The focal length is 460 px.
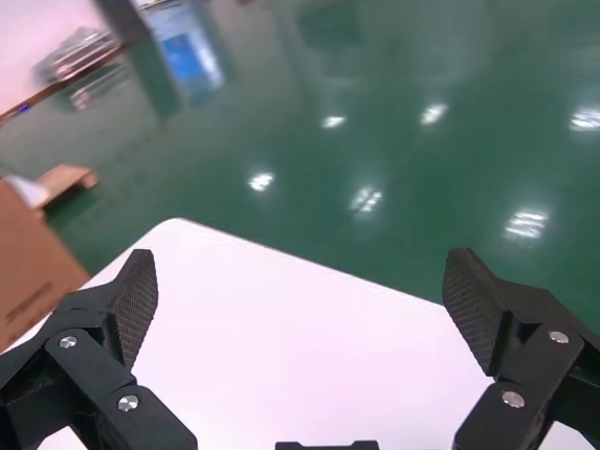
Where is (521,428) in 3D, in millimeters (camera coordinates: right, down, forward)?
(37, 34, 76)

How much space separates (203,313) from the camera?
70.6 centimetres

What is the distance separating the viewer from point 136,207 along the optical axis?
2904mm

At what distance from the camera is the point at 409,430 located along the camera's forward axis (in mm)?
463

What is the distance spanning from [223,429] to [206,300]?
235 mm

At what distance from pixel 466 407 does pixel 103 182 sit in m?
3.437

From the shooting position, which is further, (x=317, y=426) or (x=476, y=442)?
(x=317, y=426)

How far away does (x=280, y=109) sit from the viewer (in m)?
3.271

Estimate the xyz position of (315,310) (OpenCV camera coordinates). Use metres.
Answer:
(0.021, 0.118, 0.628)

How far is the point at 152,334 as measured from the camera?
2.340 feet

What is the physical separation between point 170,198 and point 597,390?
113.97 inches

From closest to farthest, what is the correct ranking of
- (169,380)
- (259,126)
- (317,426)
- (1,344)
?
(317,426)
(169,380)
(1,344)
(259,126)

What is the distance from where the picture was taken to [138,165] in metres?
3.411

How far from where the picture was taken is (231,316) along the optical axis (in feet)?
2.222

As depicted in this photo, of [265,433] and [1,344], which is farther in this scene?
[1,344]

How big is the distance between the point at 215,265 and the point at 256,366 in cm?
24.7

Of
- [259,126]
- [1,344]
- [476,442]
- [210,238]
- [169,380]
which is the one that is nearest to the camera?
[476,442]

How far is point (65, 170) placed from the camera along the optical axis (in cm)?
366.5

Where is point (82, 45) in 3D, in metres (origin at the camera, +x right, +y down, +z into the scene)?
(-3.088, -2.544, 6.335)

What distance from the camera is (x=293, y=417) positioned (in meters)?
0.518

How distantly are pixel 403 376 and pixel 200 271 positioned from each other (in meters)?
0.412

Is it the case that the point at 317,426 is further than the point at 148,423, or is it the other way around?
the point at 317,426

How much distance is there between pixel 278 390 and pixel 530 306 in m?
0.481
